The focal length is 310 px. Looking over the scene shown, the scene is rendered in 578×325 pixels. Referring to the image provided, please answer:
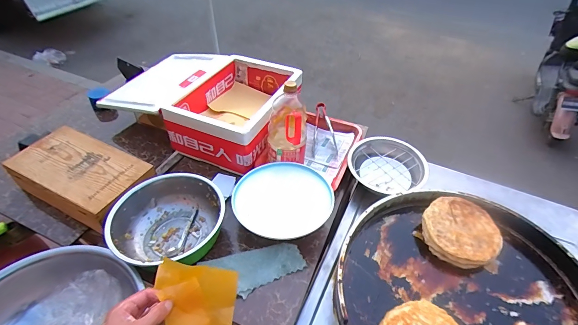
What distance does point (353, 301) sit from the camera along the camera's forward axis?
2.248 feet

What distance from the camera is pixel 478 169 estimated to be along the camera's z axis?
100.46 inches

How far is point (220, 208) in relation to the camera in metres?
0.755

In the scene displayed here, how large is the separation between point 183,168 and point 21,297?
483 millimetres

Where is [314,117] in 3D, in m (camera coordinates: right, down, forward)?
(0.092, -0.164, 1.130)

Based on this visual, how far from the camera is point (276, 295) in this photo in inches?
27.36

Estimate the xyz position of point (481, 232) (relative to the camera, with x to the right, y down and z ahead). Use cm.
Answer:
(46.6, 17.0, 75.2)

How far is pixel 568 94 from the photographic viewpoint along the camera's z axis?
2143 millimetres

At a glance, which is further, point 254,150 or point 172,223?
point 254,150

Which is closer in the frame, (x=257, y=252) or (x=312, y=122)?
(x=257, y=252)

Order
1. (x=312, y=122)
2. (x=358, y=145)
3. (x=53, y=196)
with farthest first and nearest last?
(x=312, y=122) → (x=358, y=145) → (x=53, y=196)

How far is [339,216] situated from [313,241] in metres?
0.139

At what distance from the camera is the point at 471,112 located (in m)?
2.536

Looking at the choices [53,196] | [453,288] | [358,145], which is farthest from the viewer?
[358,145]

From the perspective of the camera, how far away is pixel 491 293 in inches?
27.40

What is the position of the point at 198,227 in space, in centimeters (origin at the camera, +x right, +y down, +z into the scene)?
(-23.8, 17.0, 82.0)

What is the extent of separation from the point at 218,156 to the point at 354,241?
464 mm

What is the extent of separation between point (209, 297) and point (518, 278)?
2.312 feet

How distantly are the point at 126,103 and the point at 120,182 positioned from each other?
10.18 inches

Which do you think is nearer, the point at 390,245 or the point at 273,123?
the point at 390,245

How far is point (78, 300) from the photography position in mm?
680

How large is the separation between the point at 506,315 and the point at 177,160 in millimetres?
963

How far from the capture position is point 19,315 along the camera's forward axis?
0.648m
